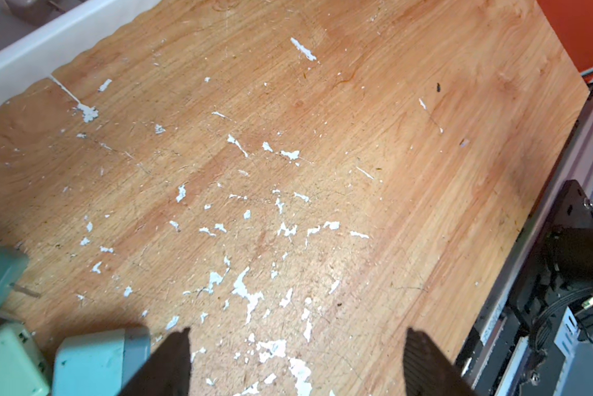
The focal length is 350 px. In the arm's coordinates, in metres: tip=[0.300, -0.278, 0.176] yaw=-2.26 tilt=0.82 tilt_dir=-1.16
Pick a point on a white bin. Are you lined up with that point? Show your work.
White bin: pixel (7, 87)
Going straight down, the gripper lands at: (191, 284)
Error right in the image ≈ -0.108 m
Error up in the image ≈ 0.101 m
Image right, in the arm's axes = (cos(yaw), sin(yaw)) = (cos(-2.26), sin(-2.26)) = (-0.636, -0.772)
Image up, in the arm's axes = (-sin(yaw), cos(yaw)) = (0.772, -0.636)
Move = error right × image right + error up × image up = -0.108 × (-0.636, -0.772) + 0.101 × (0.772, -0.636) = (0.147, 0.019) m
New position = tip + move = (0.300, -0.278) + (0.147, 0.019) = (0.447, -0.259) m
Length of the move = √(0.147² + 0.019²) = 0.148 m
Lined up (within 0.02 m)? 0.148 ≥ 0.02, so no
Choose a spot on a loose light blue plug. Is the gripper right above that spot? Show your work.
Loose light blue plug: pixel (92, 381)
Going straight down, the gripper lands at: (191, 284)
Error right in the image ≈ -0.052 m
Error up in the image ≈ -0.040 m
Image right, in the arm's axes = (cos(yaw), sin(yaw)) = (cos(-2.26), sin(-2.26)) = (-0.636, -0.772)
Image up, in the arm's axes = (-sin(yaw), cos(yaw)) = (0.772, -0.636)
Move = error right × image right + error up × image up = -0.052 × (-0.636, -0.772) + (-0.040) × (0.772, -0.636) = (0.002, 0.066) m
New position = tip + move = (0.300, -0.278) + (0.002, 0.066) = (0.302, -0.212) m
Length of the move = √(0.002² + 0.066²) = 0.066 m
Lined up (within 0.02 m)? 0.066 ≥ 0.02, so no
